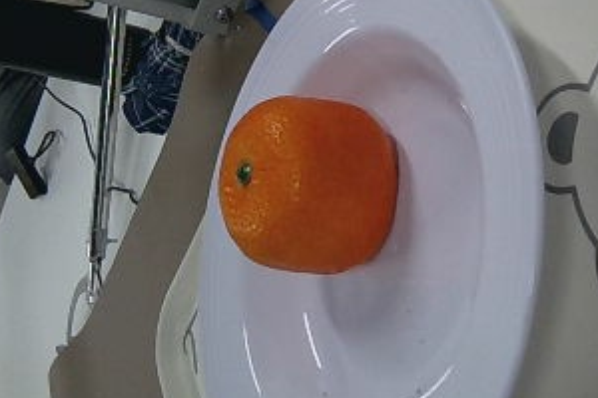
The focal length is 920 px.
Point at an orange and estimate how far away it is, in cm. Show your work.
Position in the image: (309, 170)
Edges: (220, 176), (395, 193)
Size in the image = sqrt((395 - 220)^2 + (193 - 176)^2) = 176 px
True size: about 6.7 cm
Distance = focal length * true size / size in the image = 920 * 6.7 / 176 = 35.0 cm
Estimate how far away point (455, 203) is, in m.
0.333
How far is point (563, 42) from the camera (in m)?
0.303
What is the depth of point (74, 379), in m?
0.664
